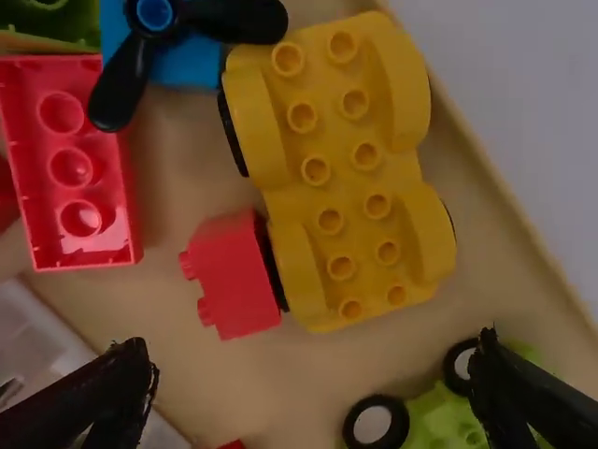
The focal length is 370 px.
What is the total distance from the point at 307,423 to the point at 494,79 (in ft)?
0.52

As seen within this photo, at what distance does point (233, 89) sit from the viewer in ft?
0.32

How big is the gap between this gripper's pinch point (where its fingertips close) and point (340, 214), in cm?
4.3

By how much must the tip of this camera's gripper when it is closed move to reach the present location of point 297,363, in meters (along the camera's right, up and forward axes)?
(-0.004, -0.021, 0.056)

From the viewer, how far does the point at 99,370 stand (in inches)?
2.89

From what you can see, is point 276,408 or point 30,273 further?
point 276,408

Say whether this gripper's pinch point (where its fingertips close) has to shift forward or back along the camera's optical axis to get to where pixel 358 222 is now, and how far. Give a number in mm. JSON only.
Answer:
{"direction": "forward", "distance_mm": 20}

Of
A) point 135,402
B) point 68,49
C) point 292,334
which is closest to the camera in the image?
point 135,402

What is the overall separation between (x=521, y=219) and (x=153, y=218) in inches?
5.48

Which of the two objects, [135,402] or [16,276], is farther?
[16,276]

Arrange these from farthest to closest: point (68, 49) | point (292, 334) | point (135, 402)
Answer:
point (292, 334) → point (68, 49) → point (135, 402)

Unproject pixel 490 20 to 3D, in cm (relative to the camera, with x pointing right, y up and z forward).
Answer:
(6.5, 7.3, 12.7)

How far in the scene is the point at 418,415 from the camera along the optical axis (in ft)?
0.45

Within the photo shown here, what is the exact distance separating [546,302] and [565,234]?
0.03 metres

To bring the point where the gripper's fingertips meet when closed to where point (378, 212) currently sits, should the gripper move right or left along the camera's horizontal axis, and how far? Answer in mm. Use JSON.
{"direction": "right", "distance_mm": 22}

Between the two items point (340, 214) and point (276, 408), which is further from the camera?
point (276, 408)

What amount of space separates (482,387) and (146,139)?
124 mm

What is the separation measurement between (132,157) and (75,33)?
4.0cm

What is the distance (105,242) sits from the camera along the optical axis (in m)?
0.12

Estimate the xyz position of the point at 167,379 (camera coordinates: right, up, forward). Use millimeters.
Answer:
(-55, -60, 143)

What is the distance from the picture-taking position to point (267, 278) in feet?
0.37

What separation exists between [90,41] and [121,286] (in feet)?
0.27

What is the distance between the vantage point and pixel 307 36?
0.335ft

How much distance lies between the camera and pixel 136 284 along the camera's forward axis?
0.13m

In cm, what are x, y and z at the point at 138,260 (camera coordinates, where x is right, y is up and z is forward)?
(-5.8, -1.1, 12.5)

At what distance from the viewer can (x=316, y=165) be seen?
0.11 metres

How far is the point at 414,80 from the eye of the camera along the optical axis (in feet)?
0.33
